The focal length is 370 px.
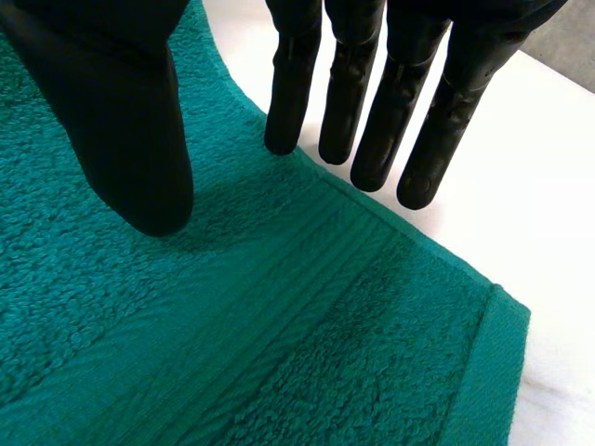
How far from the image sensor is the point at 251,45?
0.240 metres

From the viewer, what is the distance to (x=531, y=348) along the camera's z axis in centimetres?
13.8

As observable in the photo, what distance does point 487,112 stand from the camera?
29.0cm

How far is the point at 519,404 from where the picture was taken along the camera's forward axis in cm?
12.1

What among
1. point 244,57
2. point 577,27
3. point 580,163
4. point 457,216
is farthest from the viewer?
point 577,27

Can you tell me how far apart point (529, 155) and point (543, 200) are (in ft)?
0.180

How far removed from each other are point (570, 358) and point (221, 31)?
0.259 metres

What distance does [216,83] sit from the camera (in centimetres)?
18.5

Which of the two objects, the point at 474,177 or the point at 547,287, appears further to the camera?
the point at 474,177

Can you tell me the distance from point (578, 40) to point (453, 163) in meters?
0.427

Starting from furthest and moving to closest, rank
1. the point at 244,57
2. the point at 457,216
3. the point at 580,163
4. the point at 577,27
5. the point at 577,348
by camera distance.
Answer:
the point at 577,27
the point at 580,163
the point at 244,57
the point at 457,216
the point at 577,348

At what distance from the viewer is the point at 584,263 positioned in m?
0.187

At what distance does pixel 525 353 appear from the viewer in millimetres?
136

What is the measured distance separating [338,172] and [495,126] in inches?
6.72

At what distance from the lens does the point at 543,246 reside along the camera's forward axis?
187 millimetres

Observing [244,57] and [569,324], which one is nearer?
[569,324]

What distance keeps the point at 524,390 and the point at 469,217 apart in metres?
0.084

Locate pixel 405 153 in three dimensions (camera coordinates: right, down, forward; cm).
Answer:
(6.4, -3.8, 21.0)

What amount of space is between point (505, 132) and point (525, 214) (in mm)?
100

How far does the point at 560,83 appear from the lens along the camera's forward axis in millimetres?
445

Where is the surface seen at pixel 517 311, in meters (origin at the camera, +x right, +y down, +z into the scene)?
(0.091, 0.038, 0.148)

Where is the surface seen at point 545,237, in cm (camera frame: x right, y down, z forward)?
(13.3, 0.9, 19.2)

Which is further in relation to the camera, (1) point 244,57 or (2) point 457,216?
(1) point 244,57
